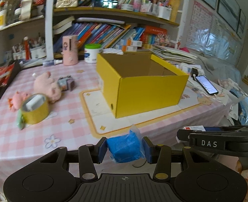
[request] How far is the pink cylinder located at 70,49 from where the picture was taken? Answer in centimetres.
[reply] 57.9 cm
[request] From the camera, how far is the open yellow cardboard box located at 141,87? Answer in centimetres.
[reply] 31.8 cm
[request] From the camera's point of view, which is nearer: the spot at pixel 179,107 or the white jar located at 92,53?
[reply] the spot at pixel 179,107
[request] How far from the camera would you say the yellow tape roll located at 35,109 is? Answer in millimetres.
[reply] 266 mm
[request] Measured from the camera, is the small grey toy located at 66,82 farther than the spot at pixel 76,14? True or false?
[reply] false
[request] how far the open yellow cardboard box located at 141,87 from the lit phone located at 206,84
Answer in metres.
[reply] 0.516 m
